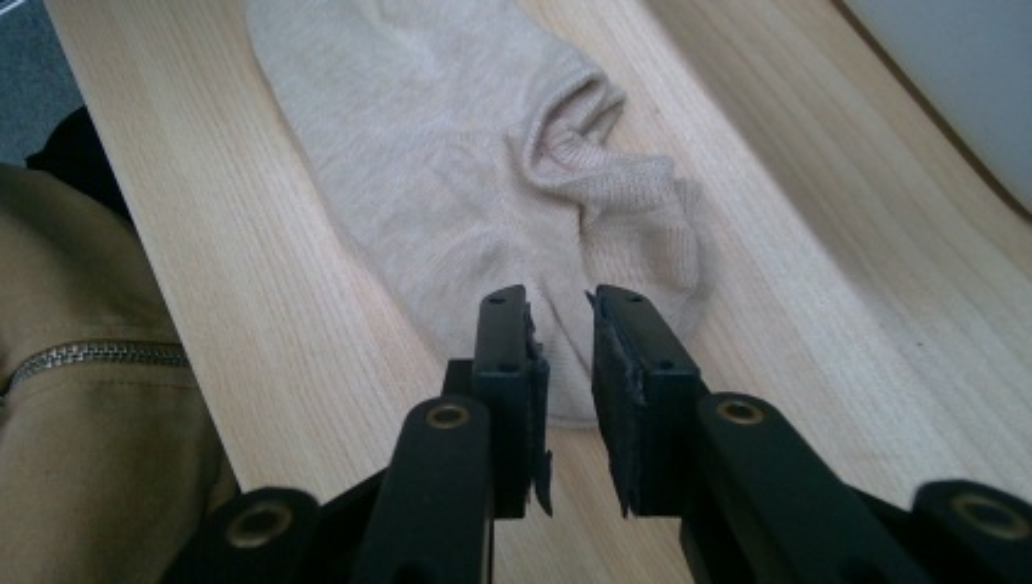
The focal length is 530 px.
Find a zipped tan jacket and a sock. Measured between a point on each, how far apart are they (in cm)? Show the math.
Zipped tan jacket: pixel (86, 424), depth ≈ 17.1 cm
Sock: pixel (463, 208), depth ≈ 15.8 cm
Difference across the image ≈ 14.2 cm
Depth difference = 17.1 − 15.8 = 1.3 cm
Distance = √(difference across the image² + depth difference²) = √(14.2² + 1.3²) = 14.3 cm
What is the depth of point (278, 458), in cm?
15.2
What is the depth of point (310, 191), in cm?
16.6
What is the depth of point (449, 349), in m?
0.150
